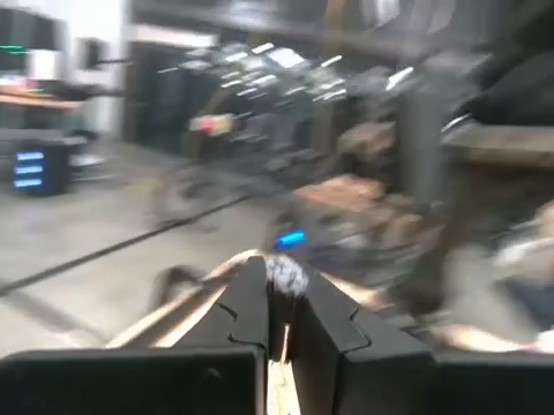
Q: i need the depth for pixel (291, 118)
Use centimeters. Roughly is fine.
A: 437 centimeters.
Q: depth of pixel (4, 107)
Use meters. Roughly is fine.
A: 2.92 meters.
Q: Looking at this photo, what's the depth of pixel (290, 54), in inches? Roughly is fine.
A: 171 inches.
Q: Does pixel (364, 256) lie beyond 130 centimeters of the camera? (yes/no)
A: Yes.
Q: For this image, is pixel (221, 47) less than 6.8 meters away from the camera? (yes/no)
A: Yes.
